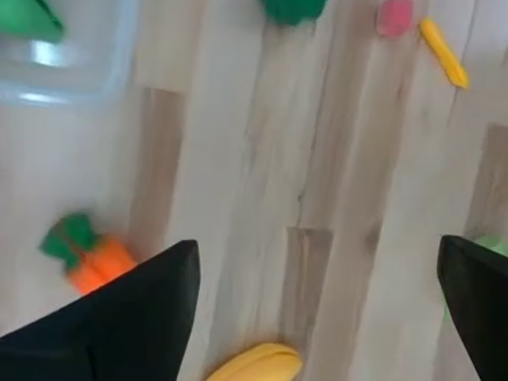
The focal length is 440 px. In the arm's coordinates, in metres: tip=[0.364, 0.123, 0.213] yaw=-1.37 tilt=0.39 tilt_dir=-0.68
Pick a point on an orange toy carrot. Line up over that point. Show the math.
Orange toy carrot: at (95, 258)
Going straight down, the gripper lands at: (201, 179)
Error right in the image ≈ -0.071 m
Error up in the image ≈ -0.044 m
Image right, in the arm's axes = (cos(yaw), sin(yaw)) = (cos(-1.37), sin(-1.37)) = (0.199, -0.980)
Image up, in the arm's axes = (-sin(yaw), cos(yaw)) = (0.980, 0.199)
Move = error right × image right + error up × image up = -0.071 × (0.199, -0.980) + (-0.044) × (0.980, 0.199) = (-0.057, 0.061) m
Target = tip + move = (0.364, 0.123) + (-0.057, 0.061) = (0.307, 0.184) m
Distance to move = √((-0.057)² + 0.061²) = 0.083 m
Lined up before moving (within 0.02 m)? 0.083 ≥ 0.02, so no
